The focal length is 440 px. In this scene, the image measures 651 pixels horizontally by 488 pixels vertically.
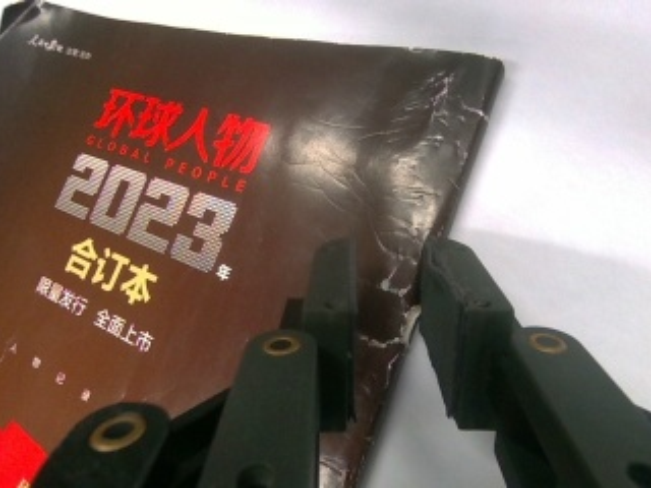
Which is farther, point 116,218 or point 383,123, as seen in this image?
point 116,218

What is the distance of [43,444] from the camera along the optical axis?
14.0 cm

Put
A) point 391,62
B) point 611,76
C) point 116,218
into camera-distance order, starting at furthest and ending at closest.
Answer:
point 116,218 > point 391,62 > point 611,76

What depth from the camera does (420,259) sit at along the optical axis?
10.3cm

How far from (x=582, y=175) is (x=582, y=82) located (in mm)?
26

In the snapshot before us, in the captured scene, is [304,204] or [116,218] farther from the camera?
[116,218]

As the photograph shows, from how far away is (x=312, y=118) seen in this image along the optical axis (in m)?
0.133

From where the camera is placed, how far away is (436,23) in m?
0.130

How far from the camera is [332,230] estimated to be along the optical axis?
4.78 inches

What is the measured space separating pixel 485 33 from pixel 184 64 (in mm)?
103

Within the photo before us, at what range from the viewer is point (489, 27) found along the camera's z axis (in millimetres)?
123

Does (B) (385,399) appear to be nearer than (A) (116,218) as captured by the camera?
Yes

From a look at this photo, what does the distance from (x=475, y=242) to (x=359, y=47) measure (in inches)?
2.71

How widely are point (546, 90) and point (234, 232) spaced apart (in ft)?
0.310

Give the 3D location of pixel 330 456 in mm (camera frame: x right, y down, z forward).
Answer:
(1, 52, 109)

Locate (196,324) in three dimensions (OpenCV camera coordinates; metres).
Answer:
(-0.037, 0.023, 0.131)

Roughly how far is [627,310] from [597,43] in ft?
0.225

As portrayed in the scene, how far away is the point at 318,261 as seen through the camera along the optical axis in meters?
0.089

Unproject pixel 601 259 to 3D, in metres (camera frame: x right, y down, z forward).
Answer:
(0.063, 0.003, 0.098)

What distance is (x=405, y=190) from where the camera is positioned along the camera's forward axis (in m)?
0.116

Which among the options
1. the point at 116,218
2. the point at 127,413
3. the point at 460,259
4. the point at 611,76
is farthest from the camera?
the point at 116,218

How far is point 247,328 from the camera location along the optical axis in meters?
0.112

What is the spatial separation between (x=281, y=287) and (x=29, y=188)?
12.6 centimetres
